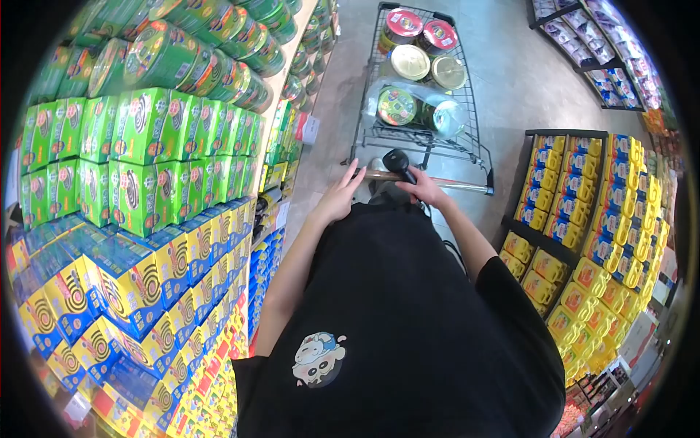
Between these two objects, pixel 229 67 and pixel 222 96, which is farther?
pixel 222 96

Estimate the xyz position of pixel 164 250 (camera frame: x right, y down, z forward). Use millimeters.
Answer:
(-333, 43, 310)

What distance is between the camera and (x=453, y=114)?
1.901 ft

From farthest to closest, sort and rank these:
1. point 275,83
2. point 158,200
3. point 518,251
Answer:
point 518,251, point 275,83, point 158,200

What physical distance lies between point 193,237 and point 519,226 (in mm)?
2071

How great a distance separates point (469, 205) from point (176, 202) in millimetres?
2082

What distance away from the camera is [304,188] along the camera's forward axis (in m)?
1.598

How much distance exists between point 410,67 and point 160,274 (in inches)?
36.06

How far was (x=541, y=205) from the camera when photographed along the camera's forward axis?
1162 millimetres

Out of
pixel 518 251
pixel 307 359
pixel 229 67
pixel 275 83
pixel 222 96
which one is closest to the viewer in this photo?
pixel 307 359

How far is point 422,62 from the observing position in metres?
0.600

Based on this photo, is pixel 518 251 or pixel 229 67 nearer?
pixel 229 67

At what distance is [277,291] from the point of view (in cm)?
41.4

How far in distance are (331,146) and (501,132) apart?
1405 mm

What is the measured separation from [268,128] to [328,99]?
0.831m

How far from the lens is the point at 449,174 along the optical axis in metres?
1.444

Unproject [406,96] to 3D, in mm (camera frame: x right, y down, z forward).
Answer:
(213, -463, 677)

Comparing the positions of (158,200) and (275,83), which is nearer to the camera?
(158,200)

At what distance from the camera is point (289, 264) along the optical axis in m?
0.448

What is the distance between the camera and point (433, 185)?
530 millimetres

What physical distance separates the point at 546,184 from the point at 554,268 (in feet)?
2.036

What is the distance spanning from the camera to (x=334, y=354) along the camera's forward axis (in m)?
0.217

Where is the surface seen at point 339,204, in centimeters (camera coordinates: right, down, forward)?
(-1.8, -5.4, 53.6)
